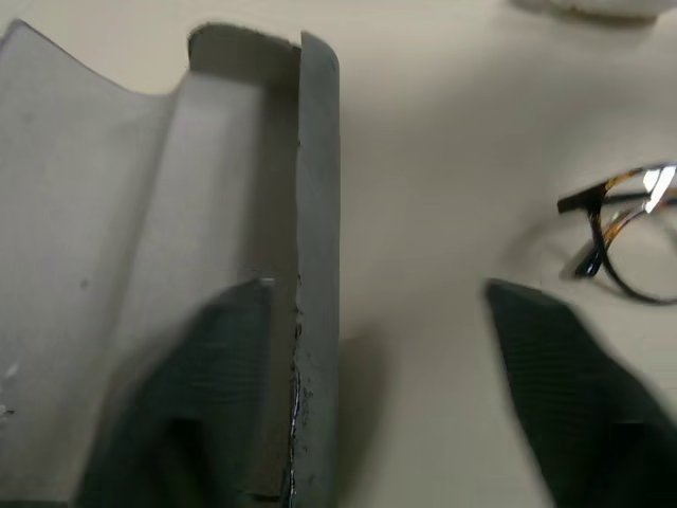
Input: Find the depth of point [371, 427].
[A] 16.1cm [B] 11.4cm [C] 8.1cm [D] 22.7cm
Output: B
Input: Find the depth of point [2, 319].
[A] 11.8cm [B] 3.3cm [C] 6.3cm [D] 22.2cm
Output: A
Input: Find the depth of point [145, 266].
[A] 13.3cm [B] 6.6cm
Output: A
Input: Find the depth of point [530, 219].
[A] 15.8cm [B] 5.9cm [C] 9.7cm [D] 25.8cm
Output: A
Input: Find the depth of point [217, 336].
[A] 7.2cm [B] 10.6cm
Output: A
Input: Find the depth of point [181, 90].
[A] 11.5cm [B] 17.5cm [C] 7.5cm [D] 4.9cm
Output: B
